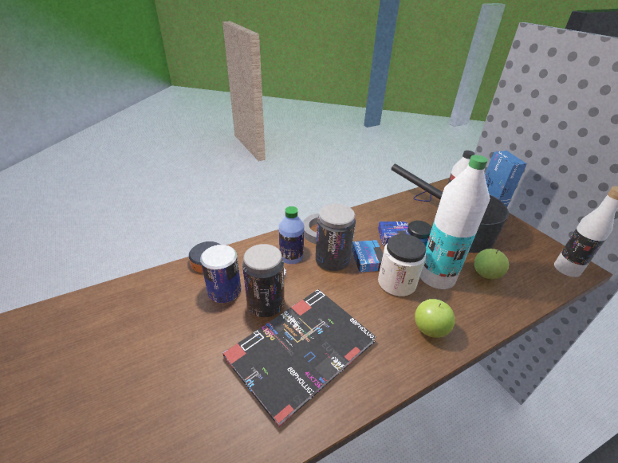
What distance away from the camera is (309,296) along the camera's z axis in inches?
30.29

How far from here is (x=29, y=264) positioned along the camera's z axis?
1915 millimetres

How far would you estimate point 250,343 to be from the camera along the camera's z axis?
26.42 inches

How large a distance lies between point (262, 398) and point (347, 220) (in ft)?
1.283

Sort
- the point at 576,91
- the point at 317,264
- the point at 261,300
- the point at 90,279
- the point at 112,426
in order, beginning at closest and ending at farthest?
1. the point at 112,426
2. the point at 261,300
3. the point at 317,264
4. the point at 576,91
5. the point at 90,279

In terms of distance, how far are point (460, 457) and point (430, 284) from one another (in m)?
0.823

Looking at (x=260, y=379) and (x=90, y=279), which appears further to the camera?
(x=90, y=279)

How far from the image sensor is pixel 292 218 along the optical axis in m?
0.805

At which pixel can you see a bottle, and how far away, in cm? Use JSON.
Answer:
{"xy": [291, 236], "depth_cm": 81.5}

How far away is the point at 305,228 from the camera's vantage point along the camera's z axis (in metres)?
0.946

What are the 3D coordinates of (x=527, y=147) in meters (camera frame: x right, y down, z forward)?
(0.672, -0.257, 1.081)

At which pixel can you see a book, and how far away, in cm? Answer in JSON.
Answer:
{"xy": [298, 354], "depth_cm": 65.7}

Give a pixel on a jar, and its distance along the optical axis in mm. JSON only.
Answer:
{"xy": [335, 237], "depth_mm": 781}

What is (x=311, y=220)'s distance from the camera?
0.976 m

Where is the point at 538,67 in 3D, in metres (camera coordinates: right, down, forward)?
(0.647, -0.462, 0.991)

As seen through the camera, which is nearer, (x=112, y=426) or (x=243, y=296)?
(x=112, y=426)

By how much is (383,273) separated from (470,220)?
211mm

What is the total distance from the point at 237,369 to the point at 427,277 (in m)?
0.468

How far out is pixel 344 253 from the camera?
0.818 meters

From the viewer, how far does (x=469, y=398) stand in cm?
140.1
